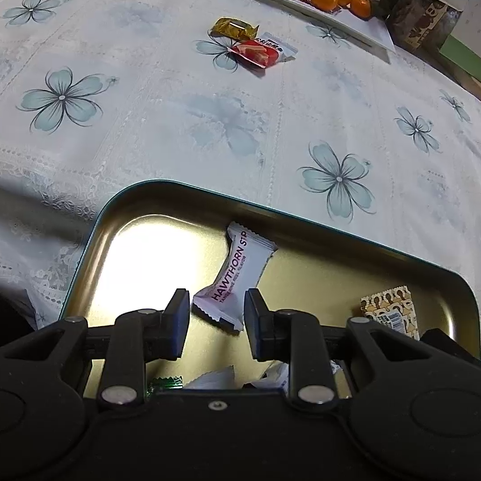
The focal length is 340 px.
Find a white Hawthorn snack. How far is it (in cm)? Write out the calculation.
Pixel: (238, 271)
Edge pixels: (214, 320), (257, 233)
Size in the image = √((257 - 214)² + (320 - 233)²) = 97 px
Physical size ≈ 6.3 cm
Distance = focal length × physical size / size in the image = 340 × 6.3 / 97 = 22.1 cm
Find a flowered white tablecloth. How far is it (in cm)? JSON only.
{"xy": [225, 133], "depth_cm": 27.3}
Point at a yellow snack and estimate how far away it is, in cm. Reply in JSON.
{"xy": [234, 28], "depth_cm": 33.2}
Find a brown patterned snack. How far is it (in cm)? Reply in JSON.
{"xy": [392, 314], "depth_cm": 21.3}
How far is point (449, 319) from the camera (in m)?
0.24
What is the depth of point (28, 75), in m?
0.25
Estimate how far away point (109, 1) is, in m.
0.33
